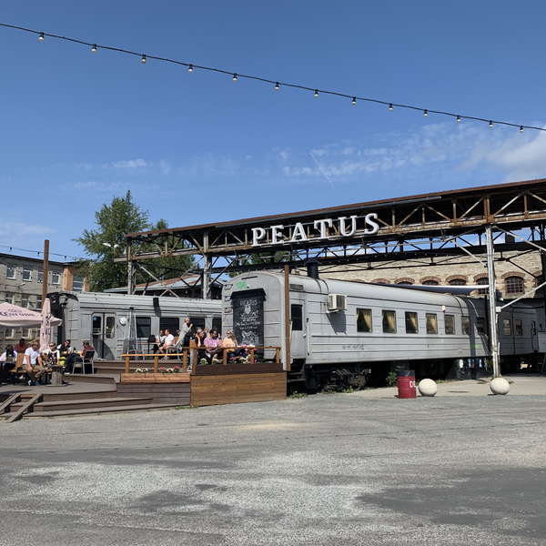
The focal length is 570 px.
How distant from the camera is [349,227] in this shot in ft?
88.4

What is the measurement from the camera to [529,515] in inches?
209

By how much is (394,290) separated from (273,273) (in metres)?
5.33

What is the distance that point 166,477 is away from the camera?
6.90m

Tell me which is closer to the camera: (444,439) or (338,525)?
(338,525)

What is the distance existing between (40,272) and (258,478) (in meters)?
56.0

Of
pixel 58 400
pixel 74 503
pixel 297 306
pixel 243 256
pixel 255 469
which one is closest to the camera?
pixel 74 503

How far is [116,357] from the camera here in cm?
2114

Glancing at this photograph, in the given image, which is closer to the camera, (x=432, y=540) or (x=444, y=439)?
(x=432, y=540)

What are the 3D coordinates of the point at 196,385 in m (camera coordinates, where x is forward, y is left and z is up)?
(14.33, 1.92, -2.81)

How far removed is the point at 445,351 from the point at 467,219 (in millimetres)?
5475

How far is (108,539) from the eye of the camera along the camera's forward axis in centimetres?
477

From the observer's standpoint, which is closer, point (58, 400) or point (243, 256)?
point (58, 400)

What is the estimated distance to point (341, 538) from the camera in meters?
4.77

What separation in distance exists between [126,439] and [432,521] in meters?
6.07

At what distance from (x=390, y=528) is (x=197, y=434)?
5.83 metres

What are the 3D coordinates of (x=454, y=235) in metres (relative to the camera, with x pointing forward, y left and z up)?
(25.28, -8.00, 1.66)

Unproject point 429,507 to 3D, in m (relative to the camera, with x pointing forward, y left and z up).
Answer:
(5.60, -1.52, -2.29)

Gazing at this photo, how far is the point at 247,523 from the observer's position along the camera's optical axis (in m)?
5.15

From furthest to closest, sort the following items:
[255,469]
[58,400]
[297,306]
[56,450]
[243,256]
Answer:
[243,256]
[297,306]
[58,400]
[56,450]
[255,469]

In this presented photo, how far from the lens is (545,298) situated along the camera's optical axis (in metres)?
27.0

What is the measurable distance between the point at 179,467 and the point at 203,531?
265 centimetres

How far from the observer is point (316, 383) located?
17.4m
